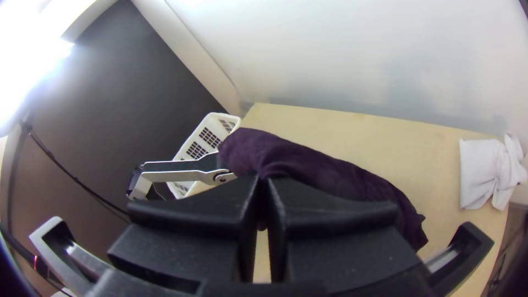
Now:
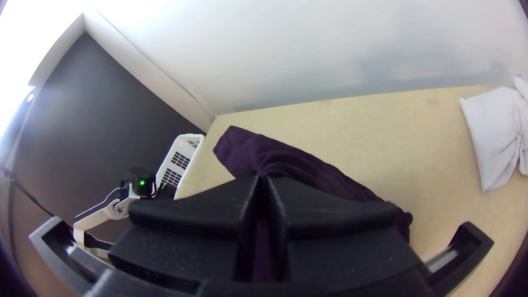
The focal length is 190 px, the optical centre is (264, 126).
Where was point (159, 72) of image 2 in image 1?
[201, 50]
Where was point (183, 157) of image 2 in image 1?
[211, 133]
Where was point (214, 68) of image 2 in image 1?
[262, 60]
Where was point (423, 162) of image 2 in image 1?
[422, 177]
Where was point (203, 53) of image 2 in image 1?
[255, 45]
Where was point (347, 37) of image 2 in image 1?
[387, 68]
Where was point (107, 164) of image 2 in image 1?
[128, 128]
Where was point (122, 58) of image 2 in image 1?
[162, 29]
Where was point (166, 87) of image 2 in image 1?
[204, 65]
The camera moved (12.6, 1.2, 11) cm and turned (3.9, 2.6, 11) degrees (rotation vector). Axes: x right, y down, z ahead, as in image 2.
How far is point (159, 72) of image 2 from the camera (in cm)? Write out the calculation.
Match in image 1: (201, 50)
Lens distortion: too large to triangulate
Depth ≈ 110.5 cm
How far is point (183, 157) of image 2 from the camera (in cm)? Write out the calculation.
Match in image 1: (211, 133)
Lens distortion: too large to triangulate
Depth ≈ 115.2 cm
